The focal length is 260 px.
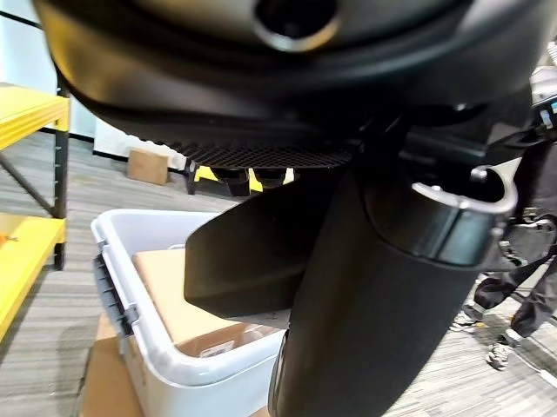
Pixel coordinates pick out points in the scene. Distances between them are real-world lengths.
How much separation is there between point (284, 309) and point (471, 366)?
1.690 meters

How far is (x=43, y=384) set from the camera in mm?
637

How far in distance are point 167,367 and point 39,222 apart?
873 millimetres

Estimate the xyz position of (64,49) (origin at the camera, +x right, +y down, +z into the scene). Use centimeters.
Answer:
(-4.1, -3.1, 4.7)

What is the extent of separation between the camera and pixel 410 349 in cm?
7.1

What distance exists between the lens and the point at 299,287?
86 mm

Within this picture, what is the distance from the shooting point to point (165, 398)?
313 mm

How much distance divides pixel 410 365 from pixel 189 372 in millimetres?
293

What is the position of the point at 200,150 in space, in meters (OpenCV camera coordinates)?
(-0.024, -0.018, 0.070)

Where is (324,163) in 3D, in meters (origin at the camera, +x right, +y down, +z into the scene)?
(0.010, -0.016, 0.079)

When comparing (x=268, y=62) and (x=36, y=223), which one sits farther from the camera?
(x=36, y=223)

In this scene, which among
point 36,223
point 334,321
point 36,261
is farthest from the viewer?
point 36,223

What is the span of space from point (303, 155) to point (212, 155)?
2.6 centimetres

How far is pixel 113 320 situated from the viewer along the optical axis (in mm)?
362

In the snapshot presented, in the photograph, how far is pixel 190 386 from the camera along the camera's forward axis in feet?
0.967

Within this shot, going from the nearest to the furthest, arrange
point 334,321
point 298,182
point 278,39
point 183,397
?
1. point 278,39
2. point 334,321
3. point 298,182
4. point 183,397

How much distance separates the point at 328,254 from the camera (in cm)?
7.1

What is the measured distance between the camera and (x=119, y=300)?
1.273ft

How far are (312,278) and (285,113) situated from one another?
4.7 centimetres

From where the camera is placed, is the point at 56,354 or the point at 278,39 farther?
the point at 56,354

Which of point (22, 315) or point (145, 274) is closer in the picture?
point (145, 274)

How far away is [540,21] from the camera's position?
0.043 m

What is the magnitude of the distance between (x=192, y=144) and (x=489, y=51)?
0.063 metres
